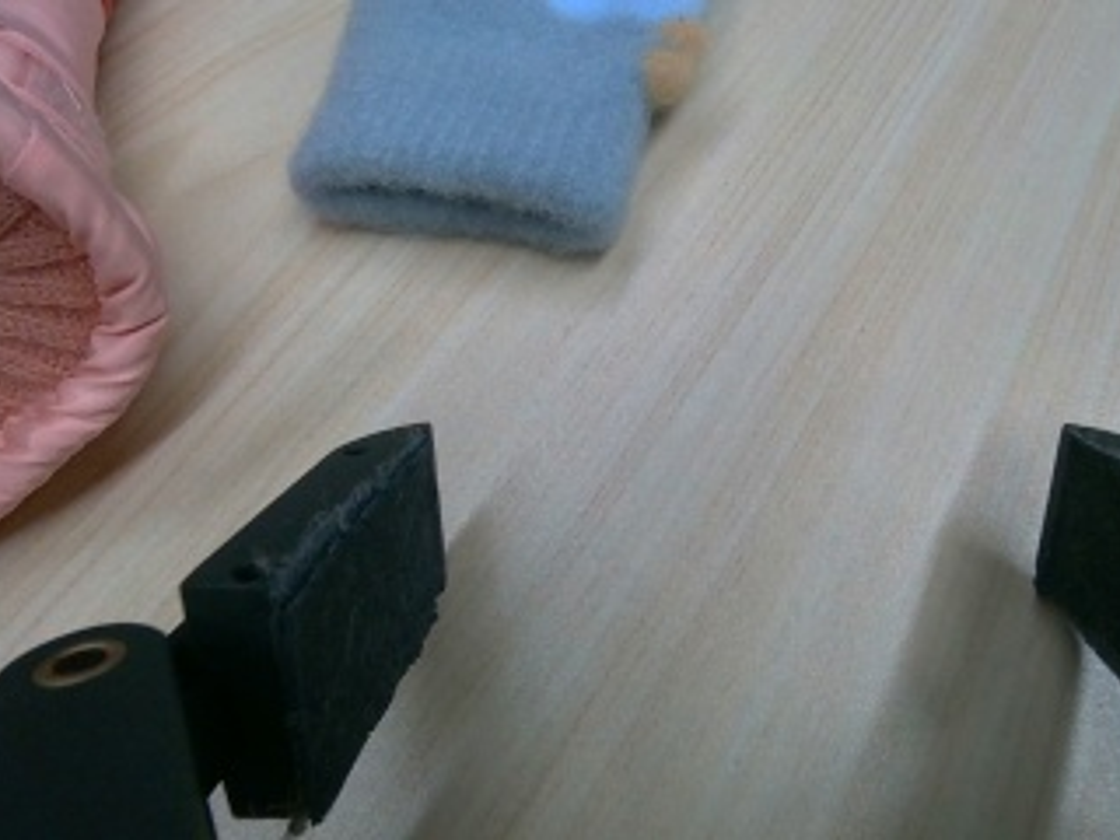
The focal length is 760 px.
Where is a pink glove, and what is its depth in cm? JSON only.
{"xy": [50, 306], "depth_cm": 9.1}
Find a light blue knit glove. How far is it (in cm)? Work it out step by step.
Position in the image: (481, 117)
Opposite edges: (309, 126), (645, 126)
Size in pixels = 645 - 309 = 336 px
Physical size ~ 5.4 cm
Depth = focal length * physical size / size in pixels = 760 * 5.4 / 336 = 12.2 cm
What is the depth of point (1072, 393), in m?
0.12
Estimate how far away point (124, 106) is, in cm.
14.6
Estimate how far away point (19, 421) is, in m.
0.09
